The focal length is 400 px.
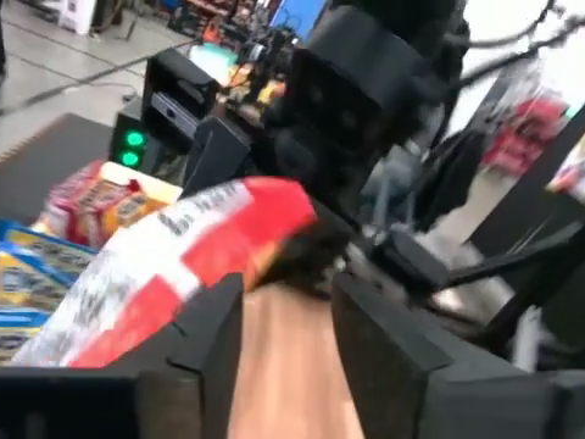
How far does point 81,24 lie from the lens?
458.5cm

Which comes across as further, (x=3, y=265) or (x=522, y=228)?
(x=522, y=228)

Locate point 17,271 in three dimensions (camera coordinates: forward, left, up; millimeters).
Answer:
(306, 228, -43)

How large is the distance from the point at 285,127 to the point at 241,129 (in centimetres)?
2.2

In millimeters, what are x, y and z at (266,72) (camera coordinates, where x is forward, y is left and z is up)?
(1567, 108, 583)

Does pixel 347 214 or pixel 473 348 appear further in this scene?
pixel 347 214

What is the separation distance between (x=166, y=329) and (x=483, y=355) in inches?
2.08

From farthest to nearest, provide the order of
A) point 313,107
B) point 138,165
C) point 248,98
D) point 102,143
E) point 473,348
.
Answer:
1. point 102,143
2. point 138,165
3. point 248,98
4. point 313,107
5. point 473,348

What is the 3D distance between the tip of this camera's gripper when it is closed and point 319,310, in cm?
53.3

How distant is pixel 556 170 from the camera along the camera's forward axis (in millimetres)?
3151

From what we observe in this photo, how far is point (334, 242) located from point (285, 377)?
0.347 m

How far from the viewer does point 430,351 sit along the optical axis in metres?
0.065

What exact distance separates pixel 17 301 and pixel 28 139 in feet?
8.255

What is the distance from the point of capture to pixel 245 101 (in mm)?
1533

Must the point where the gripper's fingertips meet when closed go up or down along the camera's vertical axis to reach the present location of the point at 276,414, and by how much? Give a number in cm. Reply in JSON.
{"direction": "down", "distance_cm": 19.4}

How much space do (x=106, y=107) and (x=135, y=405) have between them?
145.04 inches

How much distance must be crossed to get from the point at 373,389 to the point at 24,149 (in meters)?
2.688

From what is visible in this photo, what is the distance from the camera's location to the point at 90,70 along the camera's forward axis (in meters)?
3.793

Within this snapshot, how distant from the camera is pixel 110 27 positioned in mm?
5165

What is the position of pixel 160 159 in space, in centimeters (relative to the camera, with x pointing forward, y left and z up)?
(182.9, 63.1, 28.7)

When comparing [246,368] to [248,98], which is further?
[248,98]

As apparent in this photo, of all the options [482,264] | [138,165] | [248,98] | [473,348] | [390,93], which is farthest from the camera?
[138,165]

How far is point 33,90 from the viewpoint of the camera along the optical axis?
292.2cm

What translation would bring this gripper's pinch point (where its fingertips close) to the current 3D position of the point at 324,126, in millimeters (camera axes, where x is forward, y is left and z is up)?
(82, -15, 65)

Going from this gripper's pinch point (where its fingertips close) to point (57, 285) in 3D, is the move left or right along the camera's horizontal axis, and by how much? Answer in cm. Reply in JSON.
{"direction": "left", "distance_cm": 20.2}

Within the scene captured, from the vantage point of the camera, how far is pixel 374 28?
170mm

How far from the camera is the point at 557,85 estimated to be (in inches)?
177.05
